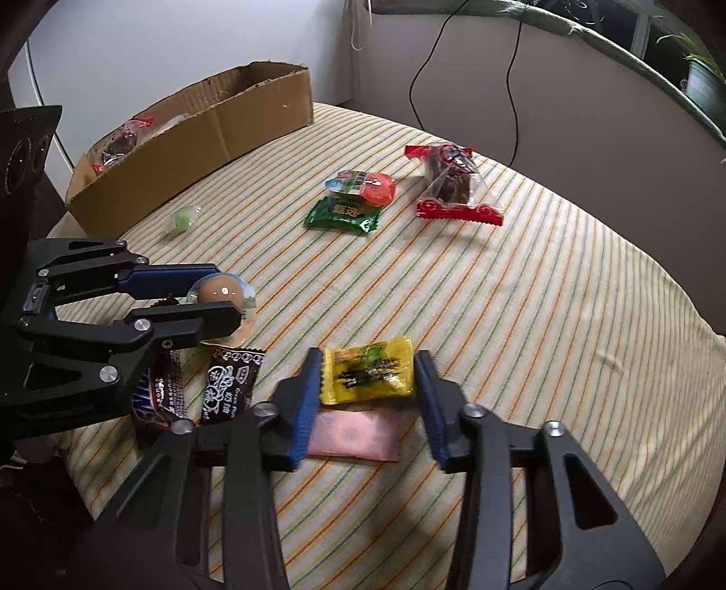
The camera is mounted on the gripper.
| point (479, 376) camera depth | 119mm |
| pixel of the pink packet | (351, 436) |
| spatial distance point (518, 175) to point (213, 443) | 270mm |
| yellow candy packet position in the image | (369, 374) |
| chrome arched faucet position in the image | not in the image |
